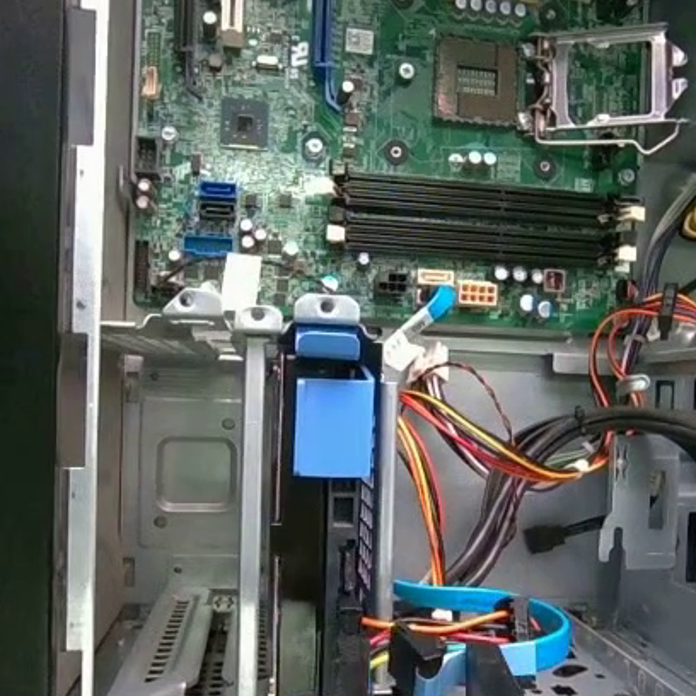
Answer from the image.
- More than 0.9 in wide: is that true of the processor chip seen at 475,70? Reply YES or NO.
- YES
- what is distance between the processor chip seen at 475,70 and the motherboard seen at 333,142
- 3.2 in
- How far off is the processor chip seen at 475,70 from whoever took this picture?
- 13.1 in
